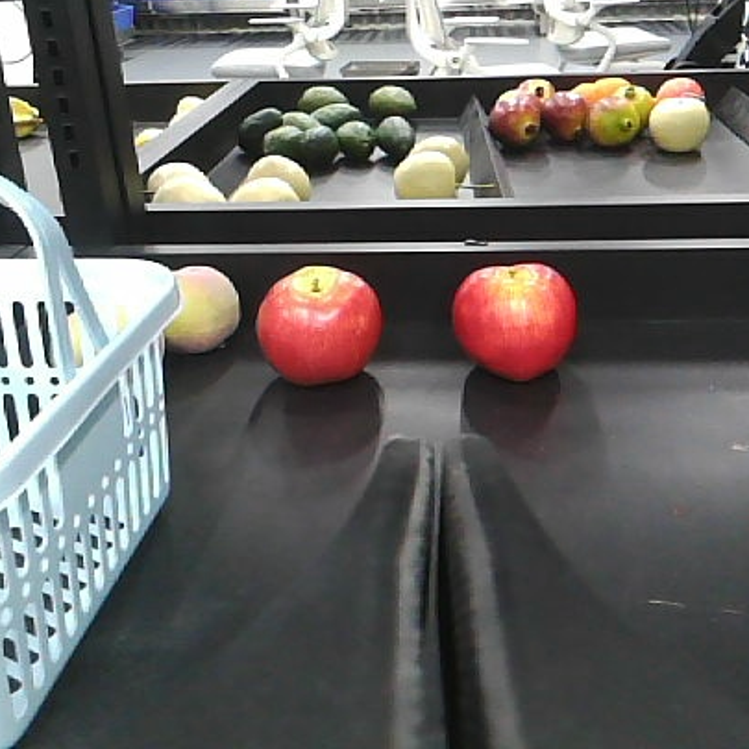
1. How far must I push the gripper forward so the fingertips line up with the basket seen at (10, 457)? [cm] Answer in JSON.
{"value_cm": 21.8}
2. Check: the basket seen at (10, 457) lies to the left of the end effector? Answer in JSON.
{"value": true}
